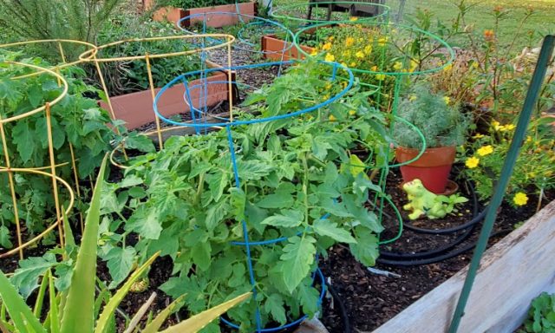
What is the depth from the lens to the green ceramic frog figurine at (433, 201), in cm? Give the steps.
Edges: (405, 203), (468, 201)
Actual size across the line of sight ≈ 33.7 cm
Size in pixels = sqrt((468 - 405)^2 + (203 - 201)^2) = 63 px
Focal length ≈ 430 px
Distance from the camera = focal length * actual size / size in pixels = 430 * 33.7 / 63 = 230.0 cm
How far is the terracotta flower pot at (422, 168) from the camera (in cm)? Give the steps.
Edges: (395, 155), (455, 155)
Actual size across the line of sight ≈ 33.7 cm
Size in pixels = 455 - 395 = 60 px
Distance from the camera = focal length * actual size / size in pixels = 430 * 33.7 / 60 = 241.5 cm
